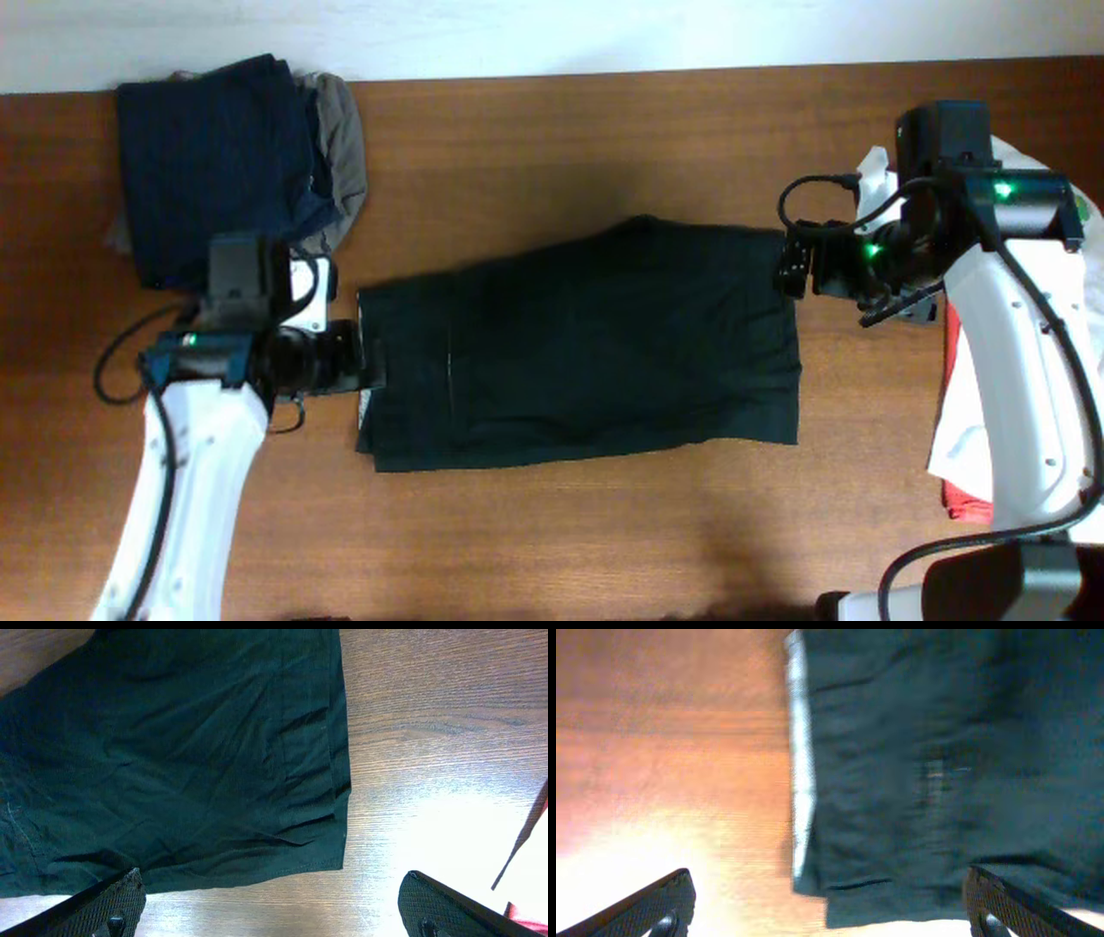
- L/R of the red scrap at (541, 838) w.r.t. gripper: right
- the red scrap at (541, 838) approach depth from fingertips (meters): 0.140
